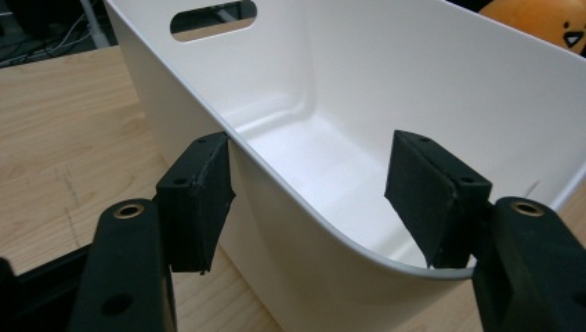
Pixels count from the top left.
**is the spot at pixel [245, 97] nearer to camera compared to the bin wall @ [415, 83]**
No.

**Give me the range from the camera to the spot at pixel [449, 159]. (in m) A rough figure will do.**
0.09 metres.

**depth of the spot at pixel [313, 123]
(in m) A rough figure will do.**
0.32 metres.

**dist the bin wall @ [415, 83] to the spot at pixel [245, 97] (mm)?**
163 millimetres.

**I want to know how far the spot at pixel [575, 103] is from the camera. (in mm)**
185 millimetres.

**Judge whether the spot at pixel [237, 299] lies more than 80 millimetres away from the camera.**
Yes.

